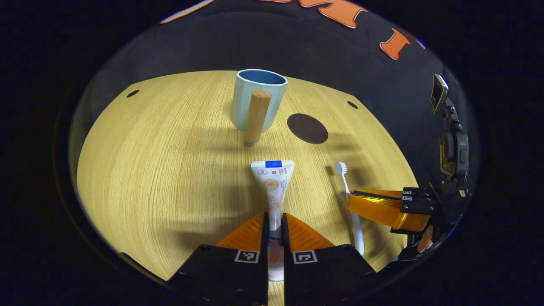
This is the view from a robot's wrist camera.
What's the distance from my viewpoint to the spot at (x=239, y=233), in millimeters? 89 mm
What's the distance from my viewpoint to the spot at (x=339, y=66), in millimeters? 411 mm
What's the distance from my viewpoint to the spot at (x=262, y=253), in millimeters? 64 mm
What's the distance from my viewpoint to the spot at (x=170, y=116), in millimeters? 223 mm
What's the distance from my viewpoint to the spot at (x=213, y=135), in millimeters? 220 mm
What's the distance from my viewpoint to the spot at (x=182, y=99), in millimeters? 262 mm
